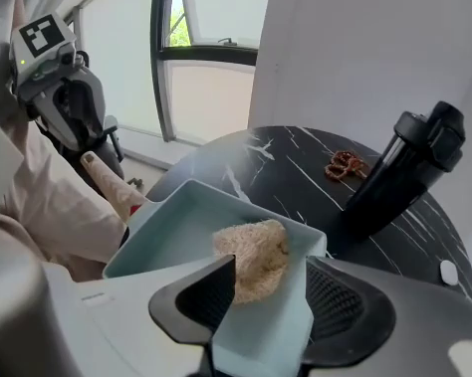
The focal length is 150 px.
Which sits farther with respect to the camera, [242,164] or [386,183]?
[242,164]

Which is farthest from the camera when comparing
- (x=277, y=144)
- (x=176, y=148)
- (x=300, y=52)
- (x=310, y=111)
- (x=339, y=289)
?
(x=176, y=148)

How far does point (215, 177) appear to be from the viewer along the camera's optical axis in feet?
0.900

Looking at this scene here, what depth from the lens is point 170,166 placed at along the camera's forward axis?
1.336 m

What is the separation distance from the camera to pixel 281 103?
0.648 m

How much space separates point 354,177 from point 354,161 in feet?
0.144

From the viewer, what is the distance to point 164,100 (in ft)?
4.038

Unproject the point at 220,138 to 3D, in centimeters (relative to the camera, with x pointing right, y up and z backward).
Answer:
(-4.1, 12.4, -37.3)

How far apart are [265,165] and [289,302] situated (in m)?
0.241

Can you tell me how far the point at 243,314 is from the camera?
0.133m

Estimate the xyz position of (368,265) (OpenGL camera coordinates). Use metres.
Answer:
(0.189, -0.118, -0.154)

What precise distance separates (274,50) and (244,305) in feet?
2.673

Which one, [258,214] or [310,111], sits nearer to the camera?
[258,214]

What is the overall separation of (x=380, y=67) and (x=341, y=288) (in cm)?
82.8

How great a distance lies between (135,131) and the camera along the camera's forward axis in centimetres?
170.6

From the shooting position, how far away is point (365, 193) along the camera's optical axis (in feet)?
0.548

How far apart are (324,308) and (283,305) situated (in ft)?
0.256

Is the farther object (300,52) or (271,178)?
(300,52)

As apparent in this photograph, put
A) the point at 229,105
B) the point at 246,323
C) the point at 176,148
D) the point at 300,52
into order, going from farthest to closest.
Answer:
the point at 176,148 > the point at 229,105 > the point at 300,52 > the point at 246,323

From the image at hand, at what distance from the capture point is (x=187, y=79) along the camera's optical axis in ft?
3.550

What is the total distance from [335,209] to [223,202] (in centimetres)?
19.2

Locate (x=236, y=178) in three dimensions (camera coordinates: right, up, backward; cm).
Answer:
(0.1, 1.8, -27.4)

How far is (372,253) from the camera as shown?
16.5cm
